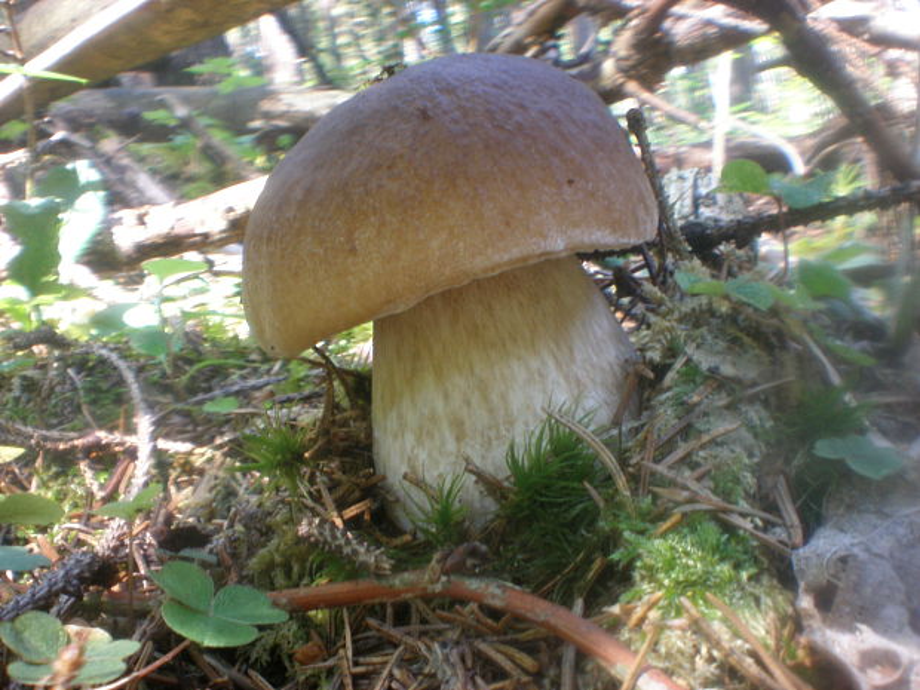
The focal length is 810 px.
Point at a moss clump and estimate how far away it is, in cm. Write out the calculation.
Pixel: (552, 511)
Edge pixels: (542, 588), (560, 425)
Size in pixels = sqrt((560 - 542)^2 + (588 - 425)^2) = 164 px
True size: about 3.8 cm
Depth = focal length * true size / size in pixels = 810 * 3.8 / 164 = 18.8 cm
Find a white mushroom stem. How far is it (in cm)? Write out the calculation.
Pixel: (491, 373)
Edge pixels: (376, 444), (604, 301)
Size in pixels = sqrt((604 - 376)^2 + (444 - 301)^2) = 269 px
True size: about 6.9 cm
Depth = focal length * true size / size in pixels = 810 * 6.9 / 269 = 20.8 cm
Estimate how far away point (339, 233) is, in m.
0.177
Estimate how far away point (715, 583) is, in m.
0.156
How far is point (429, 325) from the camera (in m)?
0.208
